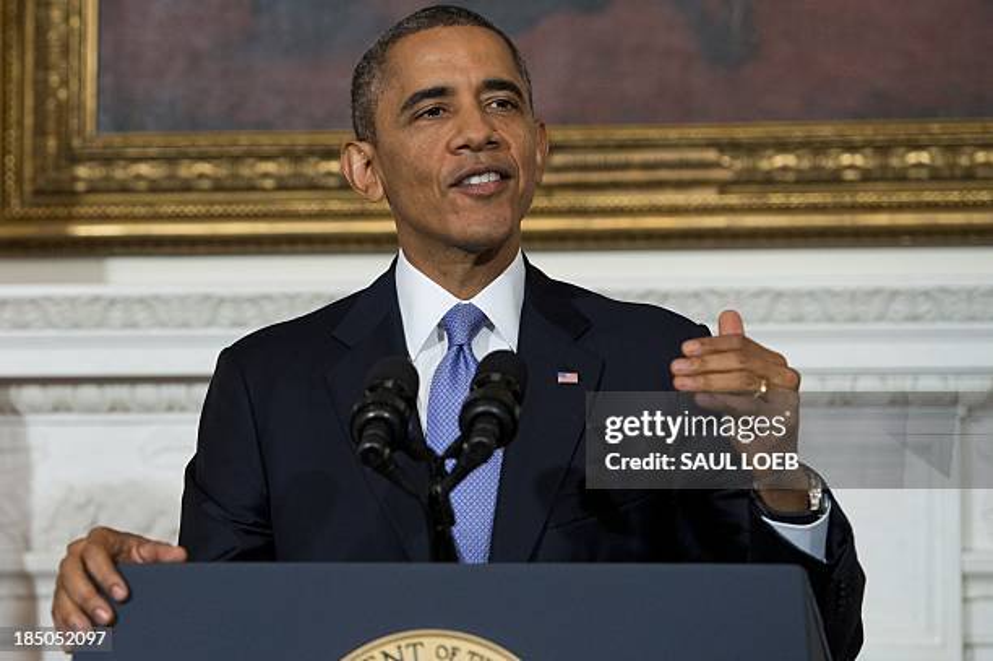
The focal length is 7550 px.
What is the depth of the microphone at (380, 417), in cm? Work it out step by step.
Edges: (392, 357), (389, 478)
Actual size parallel to the image plane ≈ 9.7 cm
Size in the image = √((392 - 389)² + (478 - 357)²) = 121 px
Depth = focal length · actual size / size in the image = 7550 · 9.7 / 121 = 605.2 cm
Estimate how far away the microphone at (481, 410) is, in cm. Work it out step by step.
Edges: (502, 350), (456, 486)
Actual size parallel to the image plane ≈ 11.4 cm
Size in the image = √((502 - 456)² + (486 - 350)²) = 144 px
Depth = focal length · actual size / size in the image = 7550 · 11.4 / 144 = 597.7 cm
